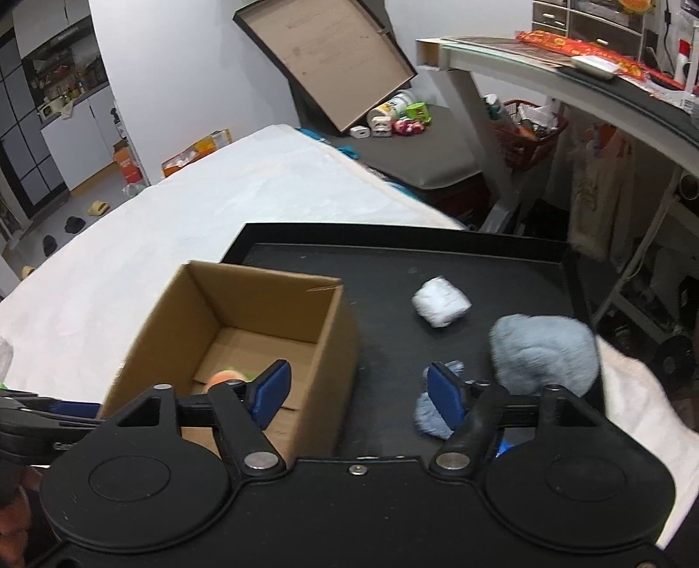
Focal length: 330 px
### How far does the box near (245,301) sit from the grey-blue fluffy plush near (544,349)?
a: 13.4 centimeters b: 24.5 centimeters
b

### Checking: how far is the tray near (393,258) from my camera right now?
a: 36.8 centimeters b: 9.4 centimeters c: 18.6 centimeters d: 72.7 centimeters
a

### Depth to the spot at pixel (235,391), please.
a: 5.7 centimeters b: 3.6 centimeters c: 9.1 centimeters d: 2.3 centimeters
c

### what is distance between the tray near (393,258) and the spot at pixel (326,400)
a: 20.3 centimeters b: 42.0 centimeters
a

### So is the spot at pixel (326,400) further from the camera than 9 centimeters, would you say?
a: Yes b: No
a

